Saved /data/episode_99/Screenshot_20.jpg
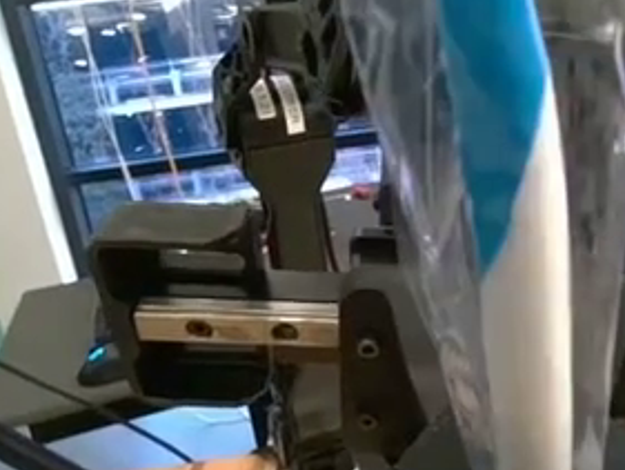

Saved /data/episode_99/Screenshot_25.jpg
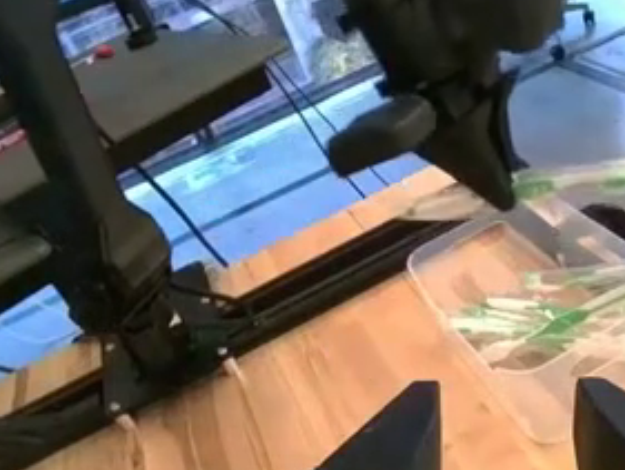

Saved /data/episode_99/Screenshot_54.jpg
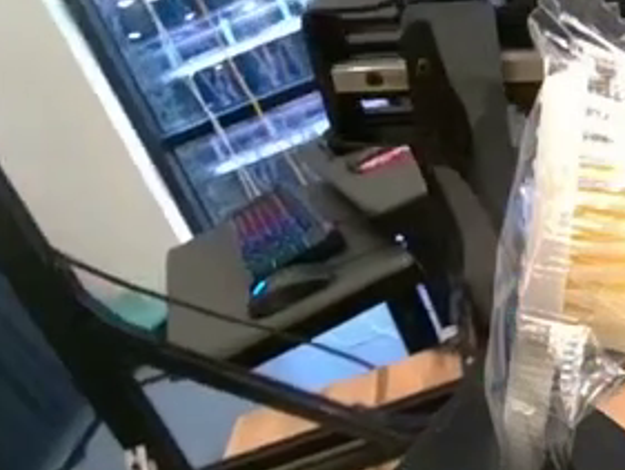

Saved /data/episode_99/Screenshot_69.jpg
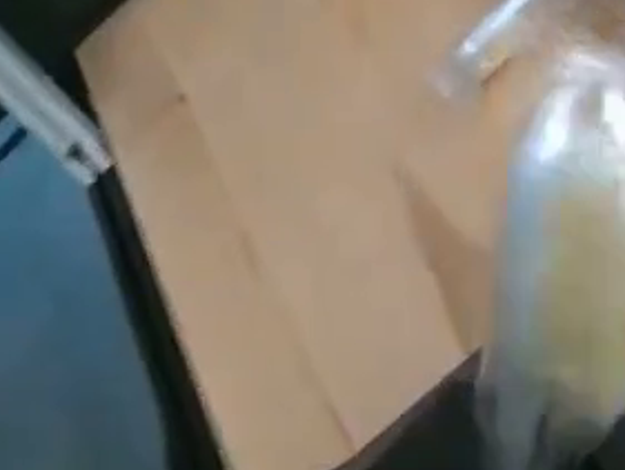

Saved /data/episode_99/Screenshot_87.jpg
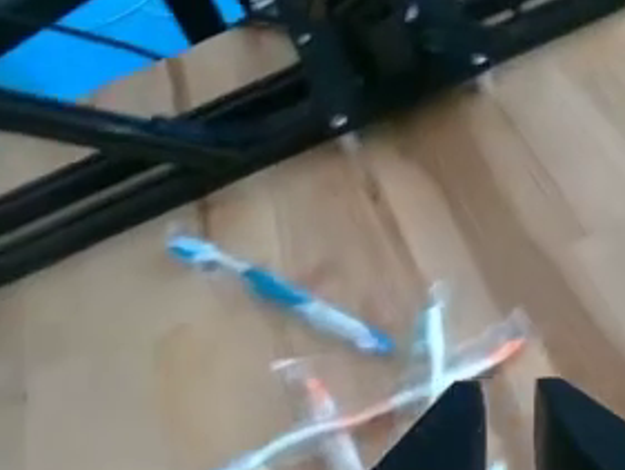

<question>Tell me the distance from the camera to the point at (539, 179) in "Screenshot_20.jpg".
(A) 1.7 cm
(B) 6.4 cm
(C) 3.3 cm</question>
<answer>(B) 6.4 cm</answer>
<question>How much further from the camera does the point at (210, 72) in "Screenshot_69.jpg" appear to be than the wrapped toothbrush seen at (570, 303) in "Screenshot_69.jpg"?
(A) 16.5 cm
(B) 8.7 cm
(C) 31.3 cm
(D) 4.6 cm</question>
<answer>(C) 31.3 cm</answer>
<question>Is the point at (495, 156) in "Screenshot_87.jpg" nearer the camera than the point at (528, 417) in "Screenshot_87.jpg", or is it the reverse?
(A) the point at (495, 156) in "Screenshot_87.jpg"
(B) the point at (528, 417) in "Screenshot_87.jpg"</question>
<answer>(B) the point at (528, 417) in "Screenshot_87.jpg"</answer>
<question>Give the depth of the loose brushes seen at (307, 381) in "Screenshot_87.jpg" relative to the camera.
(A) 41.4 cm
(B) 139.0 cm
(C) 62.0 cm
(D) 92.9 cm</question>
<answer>(A) 41.4 cm</answer>
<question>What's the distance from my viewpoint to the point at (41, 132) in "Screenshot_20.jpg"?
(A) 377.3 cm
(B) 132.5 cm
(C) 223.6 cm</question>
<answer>(A) 377.3 cm</answer>
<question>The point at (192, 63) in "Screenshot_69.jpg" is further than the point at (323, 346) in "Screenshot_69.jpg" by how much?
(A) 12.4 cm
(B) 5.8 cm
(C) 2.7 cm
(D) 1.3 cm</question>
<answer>(A) 12.4 cm</answer>
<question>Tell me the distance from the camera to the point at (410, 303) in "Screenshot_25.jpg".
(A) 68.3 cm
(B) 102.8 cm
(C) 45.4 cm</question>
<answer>(A) 68.3 cm</answer>
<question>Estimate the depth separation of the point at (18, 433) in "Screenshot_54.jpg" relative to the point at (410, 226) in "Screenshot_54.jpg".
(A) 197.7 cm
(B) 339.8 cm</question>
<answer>(A) 197.7 cm</answer>
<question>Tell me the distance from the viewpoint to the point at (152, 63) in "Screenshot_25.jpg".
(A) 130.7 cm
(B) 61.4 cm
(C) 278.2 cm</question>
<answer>(A) 130.7 cm</answer>
